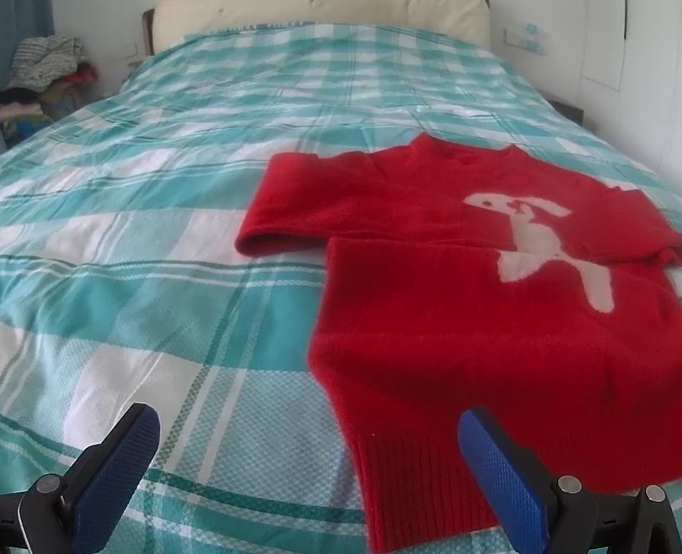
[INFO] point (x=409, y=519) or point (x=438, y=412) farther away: point (x=438, y=412)
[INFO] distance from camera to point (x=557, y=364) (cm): 15.6
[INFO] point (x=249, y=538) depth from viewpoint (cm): 11.4
